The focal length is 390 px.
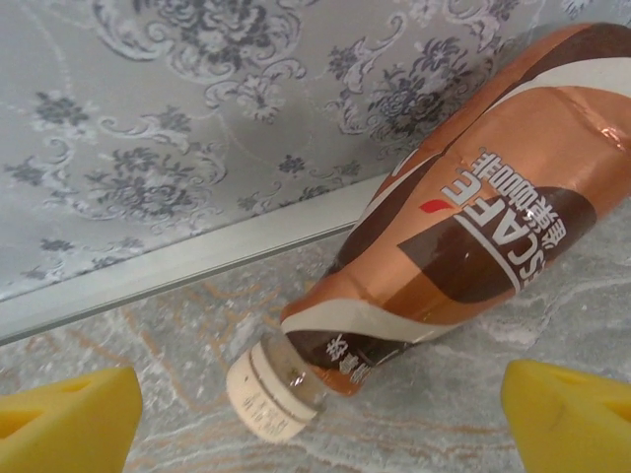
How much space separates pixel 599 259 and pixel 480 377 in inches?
2.61

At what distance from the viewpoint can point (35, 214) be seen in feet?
0.50

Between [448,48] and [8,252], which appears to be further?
[8,252]

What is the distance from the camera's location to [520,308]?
147 millimetres

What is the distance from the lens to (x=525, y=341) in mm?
142

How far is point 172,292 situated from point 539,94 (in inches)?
6.31

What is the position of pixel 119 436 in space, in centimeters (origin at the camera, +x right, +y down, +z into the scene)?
(-4.4, 4.5, 8.5)

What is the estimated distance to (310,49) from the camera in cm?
12.0

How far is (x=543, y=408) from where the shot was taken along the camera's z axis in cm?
7.8

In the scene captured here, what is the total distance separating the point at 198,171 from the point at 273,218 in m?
0.05

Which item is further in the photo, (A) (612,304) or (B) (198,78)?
(A) (612,304)

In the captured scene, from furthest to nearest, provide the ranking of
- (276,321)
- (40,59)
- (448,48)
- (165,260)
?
1. (165,260)
2. (276,321)
3. (448,48)
4. (40,59)

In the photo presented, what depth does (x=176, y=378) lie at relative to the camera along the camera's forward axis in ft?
0.52

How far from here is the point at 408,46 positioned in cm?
12.9

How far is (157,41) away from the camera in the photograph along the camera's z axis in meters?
0.10

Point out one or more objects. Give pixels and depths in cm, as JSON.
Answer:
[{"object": "wall rail", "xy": [178, 261], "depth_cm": 18.2}, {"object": "brown-labelled bottle", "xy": [463, 216], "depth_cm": 10.6}]

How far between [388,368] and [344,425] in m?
0.03

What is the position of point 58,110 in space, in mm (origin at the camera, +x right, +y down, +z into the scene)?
(-78, -38, 115)
